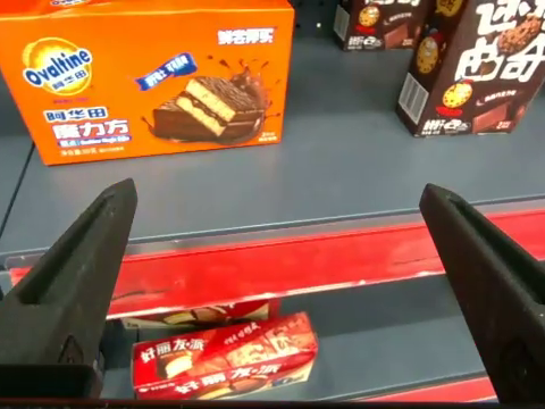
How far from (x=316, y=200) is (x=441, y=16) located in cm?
16.2

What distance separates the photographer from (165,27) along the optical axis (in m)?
0.211

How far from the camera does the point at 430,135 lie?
0.317 meters

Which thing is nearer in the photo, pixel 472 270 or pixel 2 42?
pixel 472 270

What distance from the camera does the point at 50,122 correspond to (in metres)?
0.234

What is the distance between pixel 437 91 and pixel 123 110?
231 millimetres

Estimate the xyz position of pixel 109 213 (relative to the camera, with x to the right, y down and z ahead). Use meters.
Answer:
(-0.044, 0.002, 0.098)

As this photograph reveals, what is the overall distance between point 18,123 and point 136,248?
172 millimetres

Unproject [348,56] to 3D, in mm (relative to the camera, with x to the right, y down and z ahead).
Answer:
(81, -160, 404)

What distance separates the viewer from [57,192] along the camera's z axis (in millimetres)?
239

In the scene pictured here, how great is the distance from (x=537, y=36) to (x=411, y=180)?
0.432 ft

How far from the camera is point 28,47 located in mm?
200

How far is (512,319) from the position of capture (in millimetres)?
81

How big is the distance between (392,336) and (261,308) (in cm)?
24.6

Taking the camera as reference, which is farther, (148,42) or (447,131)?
(447,131)

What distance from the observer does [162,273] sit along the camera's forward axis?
0.223 metres

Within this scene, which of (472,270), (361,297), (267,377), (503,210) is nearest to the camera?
(472,270)

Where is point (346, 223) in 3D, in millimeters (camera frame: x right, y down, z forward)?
(48, 12, 242)

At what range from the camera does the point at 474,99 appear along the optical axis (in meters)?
0.298

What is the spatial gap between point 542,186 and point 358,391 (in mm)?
445

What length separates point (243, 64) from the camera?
0.239 m

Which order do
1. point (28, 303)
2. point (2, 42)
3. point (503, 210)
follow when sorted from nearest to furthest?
point (28, 303)
point (2, 42)
point (503, 210)
